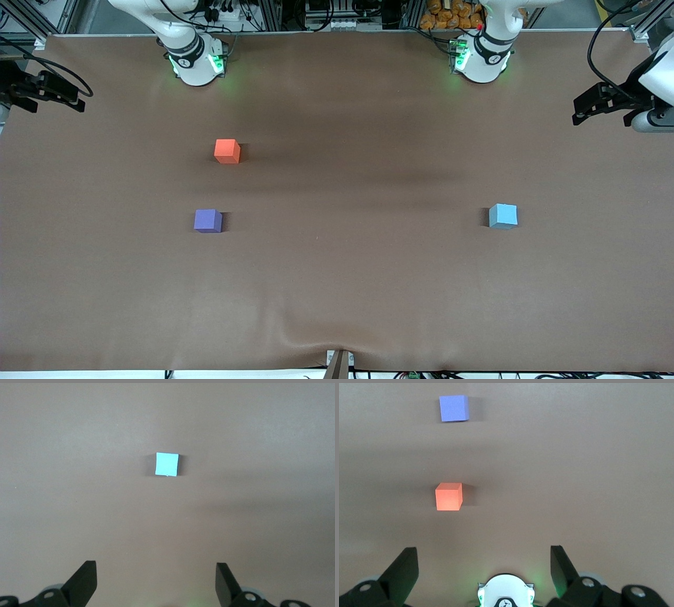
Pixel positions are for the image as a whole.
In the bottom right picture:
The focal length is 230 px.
The purple block @ (453, 408) is roughly 68 millimeters across.
The camera sees the purple block @ (453, 408) at a depth of 548 millimeters.
As the crow flies, the purple block @ (453, 408) to the orange block @ (449, 497) is 232 millimeters.
